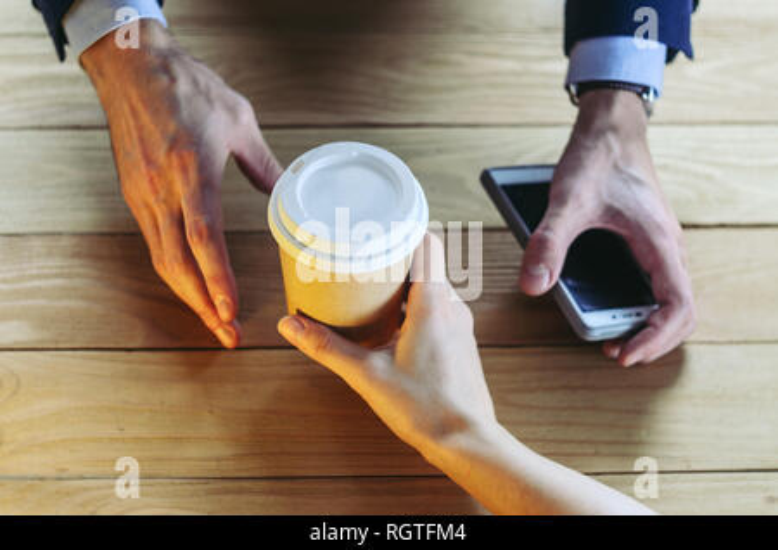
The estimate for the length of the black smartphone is 0.144 m.
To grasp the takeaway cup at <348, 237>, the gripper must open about 0.080 m.
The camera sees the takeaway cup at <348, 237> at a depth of 0.443 m.
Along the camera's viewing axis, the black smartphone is 0.598 m out.
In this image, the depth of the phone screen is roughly 0.599 m.
